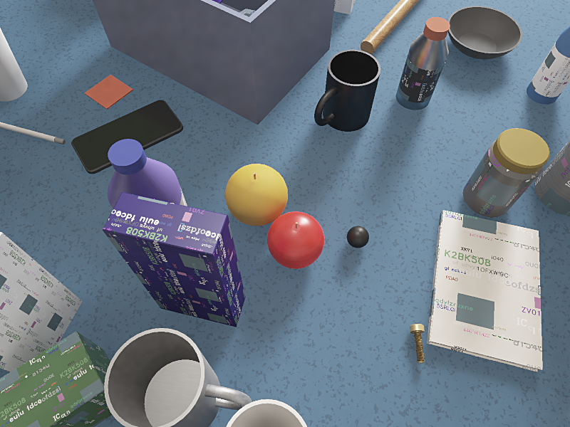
Measured from the camera, the mug @ (x=165, y=383) is 46.0 cm away.
Between the surface at (x=297, y=238) and the tile @ (x=108, y=92), the one that comes first in depth is the surface at (x=297, y=238).
The ball @ (x=358, y=237) sits 52.4 cm from the camera.
Comparing the bottle @ (x=424, y=65) and the surface at (x=292, y=249), the smaller distance from the camera belongs to the surface at (x=292, y=249).
Looking at the surface at (x=463, y=277) and the surface at (x=99, y=421), what sits nearer the lens is the surface at (x=99, y=421).
